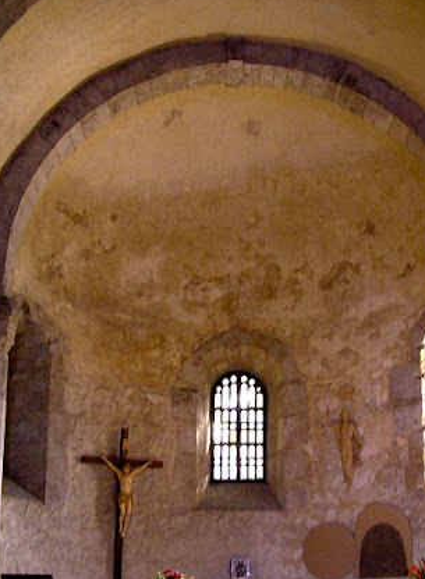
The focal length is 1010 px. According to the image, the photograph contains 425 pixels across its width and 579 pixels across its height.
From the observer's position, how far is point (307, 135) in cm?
1421

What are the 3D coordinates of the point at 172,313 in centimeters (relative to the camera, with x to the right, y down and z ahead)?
(-59, 36, 1485)

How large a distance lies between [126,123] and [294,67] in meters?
2.68

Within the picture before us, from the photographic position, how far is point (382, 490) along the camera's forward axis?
528 inches

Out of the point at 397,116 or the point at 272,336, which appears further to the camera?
the point at 272,336

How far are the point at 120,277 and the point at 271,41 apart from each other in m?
4.16

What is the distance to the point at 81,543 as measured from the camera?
44.0ft

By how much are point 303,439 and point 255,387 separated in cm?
139

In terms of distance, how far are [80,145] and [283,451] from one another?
5149 mm

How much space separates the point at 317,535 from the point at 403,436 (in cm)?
180

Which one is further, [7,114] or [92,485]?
[92,485]

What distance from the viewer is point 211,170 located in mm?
14652

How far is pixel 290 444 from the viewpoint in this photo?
14.2m

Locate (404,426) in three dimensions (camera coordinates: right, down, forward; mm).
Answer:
(2567, 1833, 13401)

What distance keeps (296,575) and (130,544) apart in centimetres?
229

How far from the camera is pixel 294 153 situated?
1442 centimetres

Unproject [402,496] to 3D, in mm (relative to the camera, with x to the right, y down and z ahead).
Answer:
(2498, 2727, 13227)

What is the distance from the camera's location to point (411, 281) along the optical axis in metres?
13.7

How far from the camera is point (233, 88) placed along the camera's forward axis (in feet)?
44.2

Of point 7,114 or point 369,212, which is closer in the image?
point 7,114

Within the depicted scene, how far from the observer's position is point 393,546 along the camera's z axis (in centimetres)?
1309
